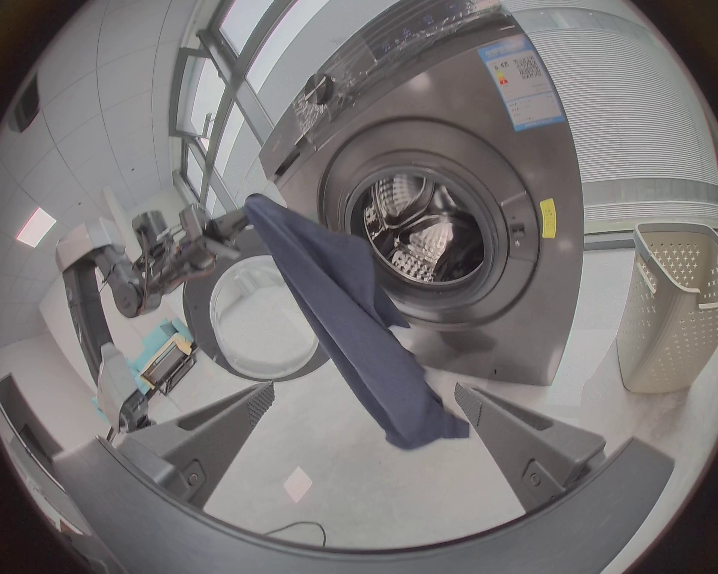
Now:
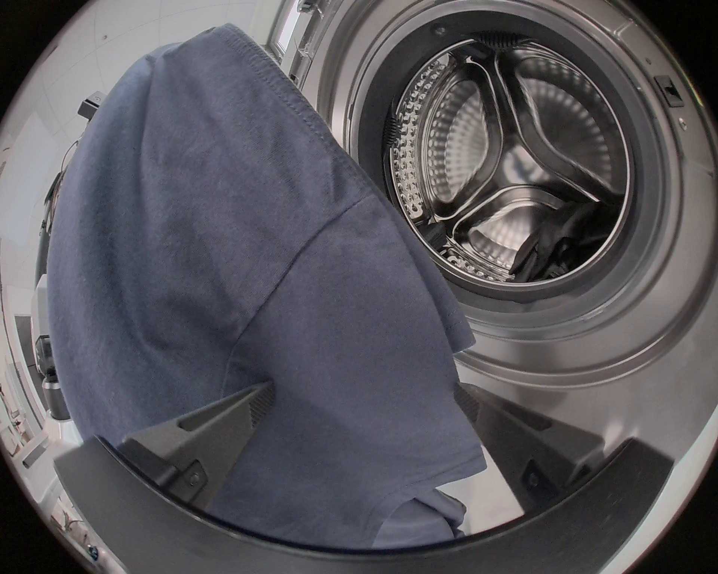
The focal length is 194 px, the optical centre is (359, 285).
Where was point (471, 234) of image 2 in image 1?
[411, 238]
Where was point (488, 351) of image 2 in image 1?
[422, 316]
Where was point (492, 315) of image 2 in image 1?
[422, 302]
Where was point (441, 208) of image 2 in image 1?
[390, 220]
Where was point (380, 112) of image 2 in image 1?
[364, 195]
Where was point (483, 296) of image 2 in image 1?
[418, 290]
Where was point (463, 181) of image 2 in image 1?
[406, 204]
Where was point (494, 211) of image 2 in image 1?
[425, 225]
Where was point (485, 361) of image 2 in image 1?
[422, 321]
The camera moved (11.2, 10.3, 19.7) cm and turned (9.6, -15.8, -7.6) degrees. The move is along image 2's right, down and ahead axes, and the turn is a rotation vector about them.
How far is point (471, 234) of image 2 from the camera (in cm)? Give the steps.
Same point in image 1: (411, 238)
Lens distortion: too large to triangulate
Depth by eye ≈ 43.5 cm
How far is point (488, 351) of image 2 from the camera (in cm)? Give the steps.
Same point in image 1: (422, 316)
Lens distortion: too large to triangulate
Depth by eye ≈ 19.7 cm
